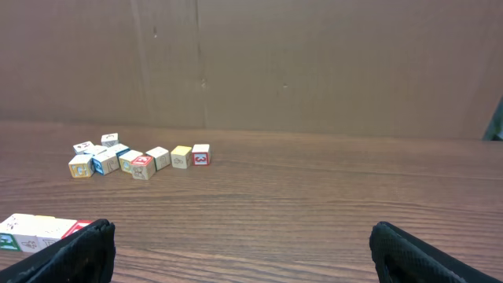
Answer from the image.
Relative to the end effector, the red-faced cube at pixel x=142, y=164 falls on the left.
To be level with the red-faced cube at pixel x=142, y=164, the gripper must still advance 0.301 m.
Taken left-right from the claw, the white cube at pixel x=159, y=153 is located 0.166 m to the left.
Counting only the direction the gripper points, the white cube at pixel x=159, y=153 is ahead of the jaw tips by 0.341 m.
